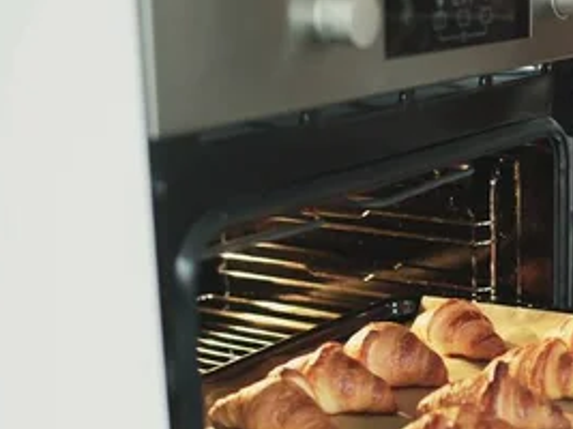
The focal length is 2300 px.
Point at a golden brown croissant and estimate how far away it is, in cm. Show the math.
Pixel: (503, 402)
Opposite edges: (428, 395), (569, 421)
Size in the image = √((569 − 428)² + (421 − 395)²) = 143 px
True size ≈ 11.6 cm
Depth = focal length × true size ÷ size in the image = 2300 × 11.6 ÷ 143 = 186.6 cm
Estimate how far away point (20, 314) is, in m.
1.48
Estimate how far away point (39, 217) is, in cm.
148.3
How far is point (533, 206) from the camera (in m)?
2.11
